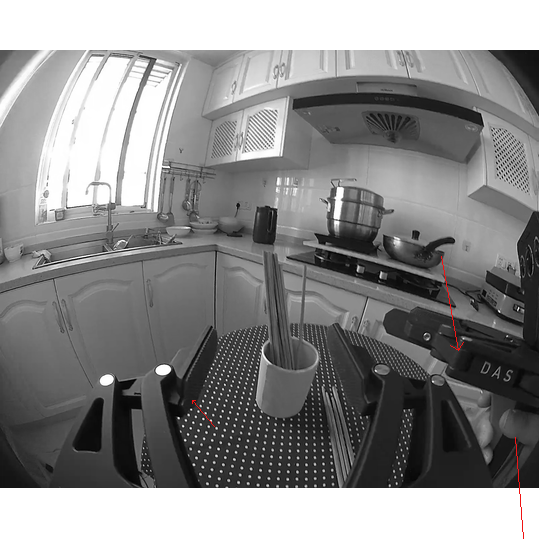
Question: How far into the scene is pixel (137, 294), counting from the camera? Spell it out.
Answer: Seven hundred fifty-seven millimetres.

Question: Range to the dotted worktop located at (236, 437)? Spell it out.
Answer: Two hundred fourteen millimetres.

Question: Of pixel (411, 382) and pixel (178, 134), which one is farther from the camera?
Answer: Pixel (178, 134).

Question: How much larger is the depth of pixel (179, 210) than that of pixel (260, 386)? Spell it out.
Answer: One thousand one hundred millimetres.

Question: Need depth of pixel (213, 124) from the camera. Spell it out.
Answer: One thousand two hundred eighty-two millimetres.

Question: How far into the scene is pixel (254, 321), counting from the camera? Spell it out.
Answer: Nine hundred ninety-nine millimetres.

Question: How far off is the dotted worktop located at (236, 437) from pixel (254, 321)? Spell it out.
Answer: Seven hundred eighty-six millimetres.

